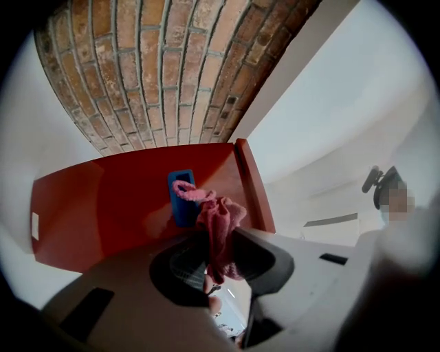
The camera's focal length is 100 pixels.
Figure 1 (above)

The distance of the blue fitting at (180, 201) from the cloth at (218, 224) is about 0.070 metres.
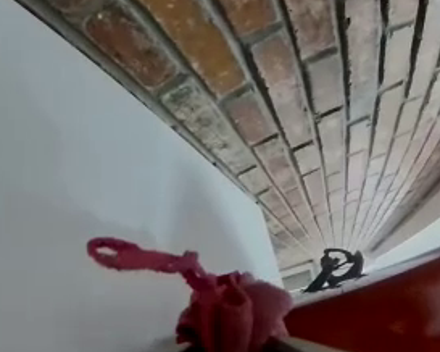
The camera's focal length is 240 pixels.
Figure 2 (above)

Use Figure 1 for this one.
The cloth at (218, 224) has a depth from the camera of 0.089 metres.
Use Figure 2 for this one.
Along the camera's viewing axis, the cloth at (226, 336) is 0.079 metres out.
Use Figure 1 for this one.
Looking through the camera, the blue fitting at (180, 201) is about 0.134 metres away.
